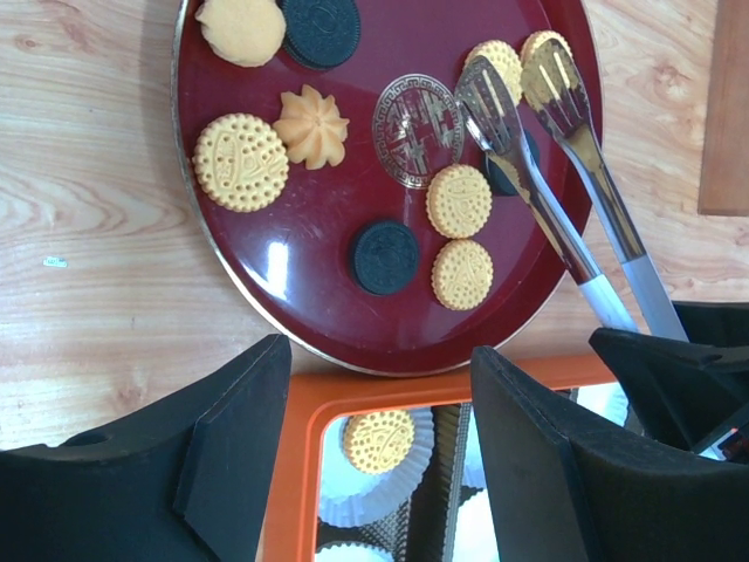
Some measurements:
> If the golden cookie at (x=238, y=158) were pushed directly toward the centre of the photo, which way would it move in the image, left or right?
right
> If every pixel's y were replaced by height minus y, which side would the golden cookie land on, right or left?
left
